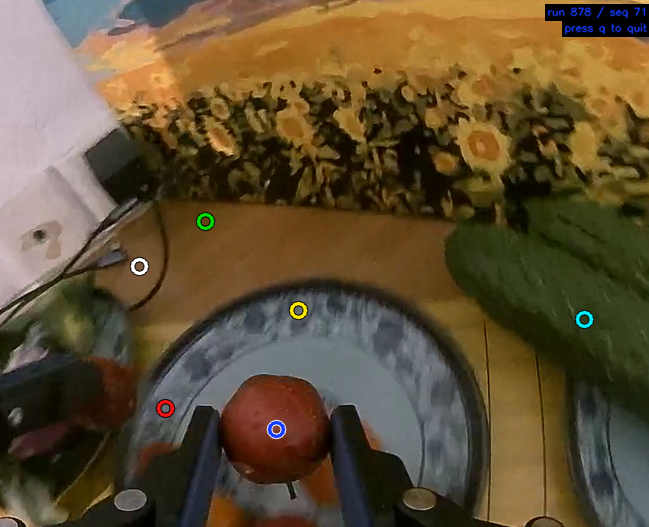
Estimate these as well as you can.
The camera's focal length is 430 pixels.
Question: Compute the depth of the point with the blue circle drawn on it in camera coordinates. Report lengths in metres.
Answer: 0.105 m

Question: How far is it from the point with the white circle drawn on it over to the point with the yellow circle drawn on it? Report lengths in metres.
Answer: 0.173 m

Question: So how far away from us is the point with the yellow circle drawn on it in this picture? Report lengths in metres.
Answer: 0.224 m

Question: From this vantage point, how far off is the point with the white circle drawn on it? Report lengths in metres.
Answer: 0.328 m

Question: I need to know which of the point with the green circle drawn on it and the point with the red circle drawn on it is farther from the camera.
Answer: The point with the green circle drawn on it

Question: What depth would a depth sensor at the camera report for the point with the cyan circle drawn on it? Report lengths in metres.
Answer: 0.130 m

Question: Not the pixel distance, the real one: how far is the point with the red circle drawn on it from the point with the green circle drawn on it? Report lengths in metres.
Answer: 0.172 m

